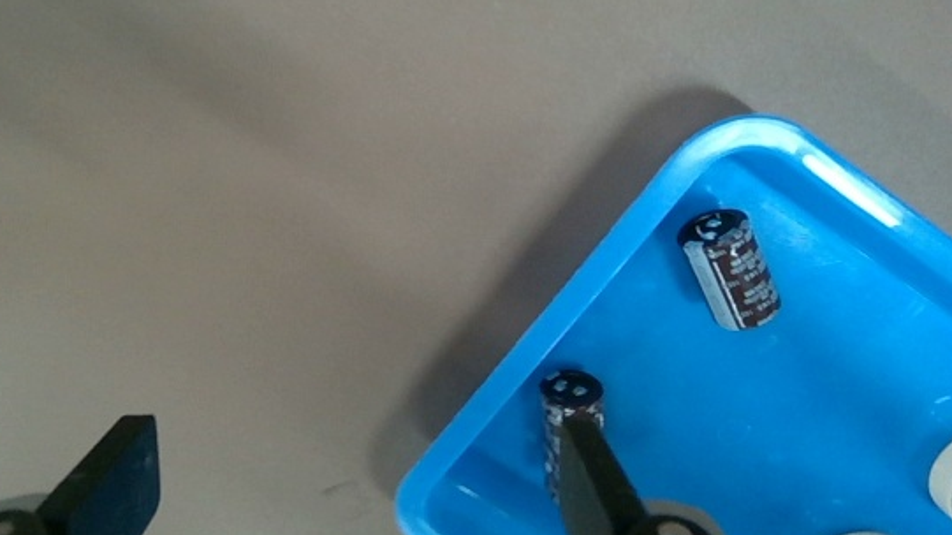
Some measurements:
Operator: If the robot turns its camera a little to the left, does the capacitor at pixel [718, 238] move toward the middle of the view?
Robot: no
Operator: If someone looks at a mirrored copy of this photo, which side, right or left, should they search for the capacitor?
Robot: left
